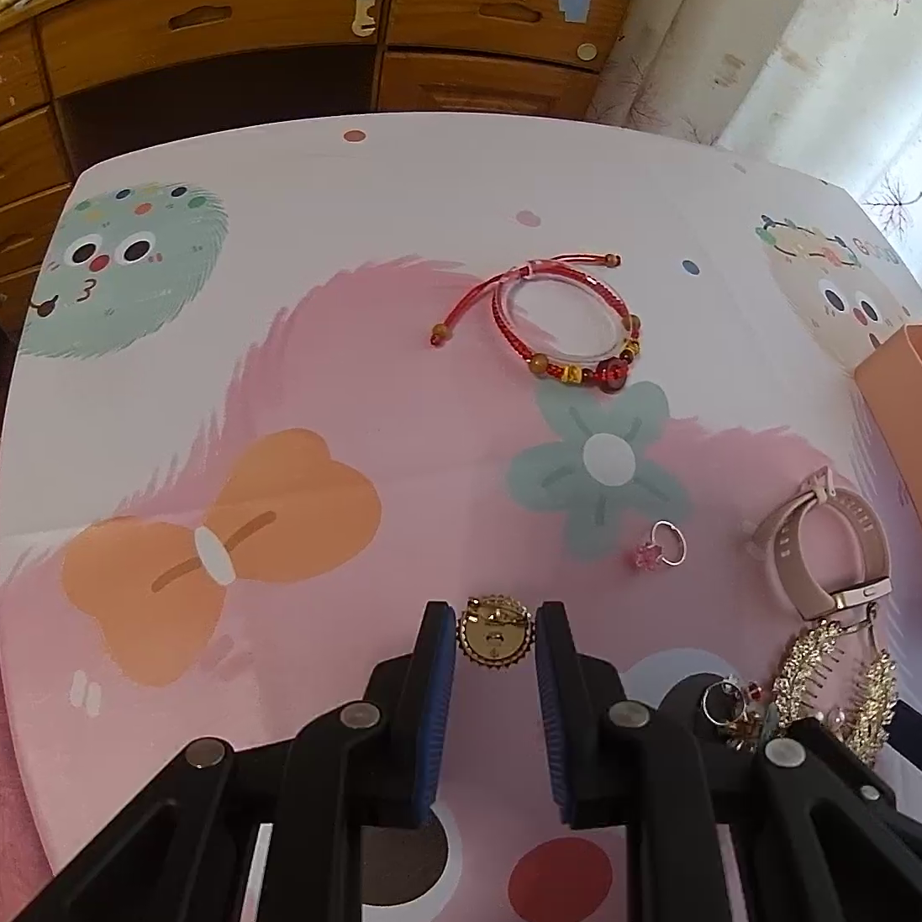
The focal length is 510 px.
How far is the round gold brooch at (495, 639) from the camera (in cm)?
13.6
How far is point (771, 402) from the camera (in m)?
0.222
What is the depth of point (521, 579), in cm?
16.3
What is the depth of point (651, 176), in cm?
28.1
